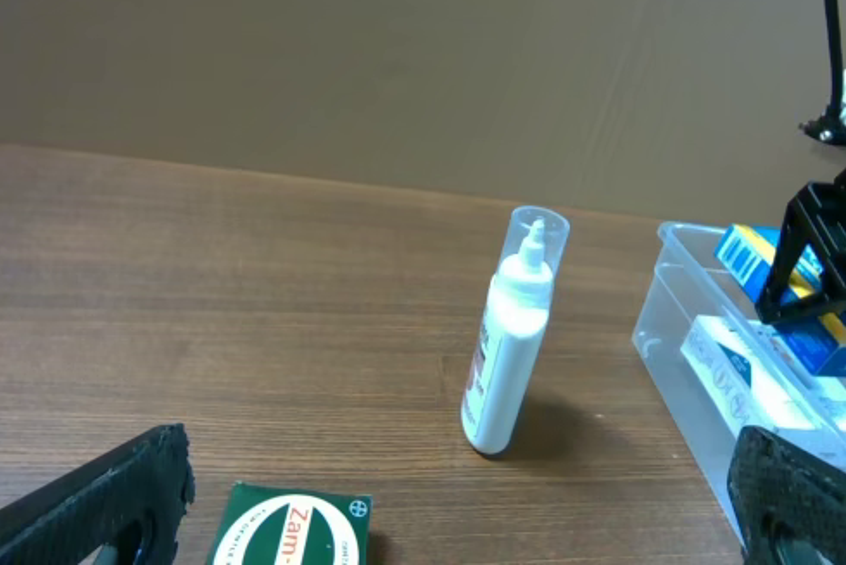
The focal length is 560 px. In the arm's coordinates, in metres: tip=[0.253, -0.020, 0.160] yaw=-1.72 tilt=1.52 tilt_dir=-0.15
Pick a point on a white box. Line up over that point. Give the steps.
White box: at (757, 380)
Where the gripper would land: below the image
Error right in the image ≈ 0.171 m
Error up in the image ≈ 0.161 m
Image right, in the arm's axes = (cos(yaw), sin(yaw)) = (cos(-1.72), sin(-1.72)) = (-0.149, -0.989)
Image up, in the arm's axes = (-sin(yaw), cos(yaw)) = (0.989, -0.149)
Move = error right × image right + error up × image up = 0.171 × (-0.149, -0.989) + 0.161 × (0.989, -0.149) = (0.134, -0.193) m
New position = tip + move = (0.253, -0.020) + (0.134, -0.193) = (0.387, -0.213) m
Distance to move = √(0.134² + (-0.193)²) = 0.235 m
Lined up to begin with (within 0.02 m)? 0.235 ≥ 0.02, so no
